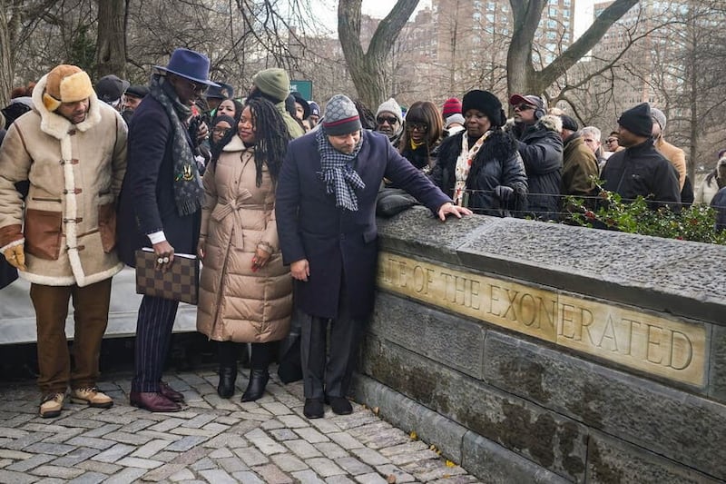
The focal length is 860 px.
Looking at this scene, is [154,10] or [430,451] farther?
[154,10]

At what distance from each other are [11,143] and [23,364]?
5.13 ft

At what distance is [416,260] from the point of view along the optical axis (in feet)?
14.8

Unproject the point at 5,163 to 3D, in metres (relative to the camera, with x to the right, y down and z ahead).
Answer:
(-1.96, -0.43, 4.72)

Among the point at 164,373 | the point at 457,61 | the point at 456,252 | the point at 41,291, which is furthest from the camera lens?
the point at 457,61

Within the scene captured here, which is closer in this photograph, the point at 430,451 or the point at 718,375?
the point at 718,375

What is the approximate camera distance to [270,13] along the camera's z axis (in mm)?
13938

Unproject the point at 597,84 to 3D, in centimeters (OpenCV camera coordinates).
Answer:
(659, -441, 2412)

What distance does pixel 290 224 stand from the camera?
15.7 feet

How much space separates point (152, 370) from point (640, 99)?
29060 millimetres

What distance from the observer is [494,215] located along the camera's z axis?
483 cm

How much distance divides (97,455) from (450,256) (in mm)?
1981

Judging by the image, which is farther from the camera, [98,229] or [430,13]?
[430,13]

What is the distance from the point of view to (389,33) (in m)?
13.4

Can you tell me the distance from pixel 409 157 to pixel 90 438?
2802 mm

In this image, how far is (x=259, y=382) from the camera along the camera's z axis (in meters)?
5.22

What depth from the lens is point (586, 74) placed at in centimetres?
2297

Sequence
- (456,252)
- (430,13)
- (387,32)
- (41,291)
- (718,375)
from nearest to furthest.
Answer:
1. (718,375)
2. (456,252)
3. (41,291)
4. (387,32)
5. (430,13)

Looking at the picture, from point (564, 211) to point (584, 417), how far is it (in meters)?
1.77

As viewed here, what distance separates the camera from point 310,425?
473 centimetres

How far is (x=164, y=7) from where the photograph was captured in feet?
57.7

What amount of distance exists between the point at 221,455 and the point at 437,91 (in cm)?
2915

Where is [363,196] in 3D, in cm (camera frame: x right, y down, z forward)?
(0, -25, 476)
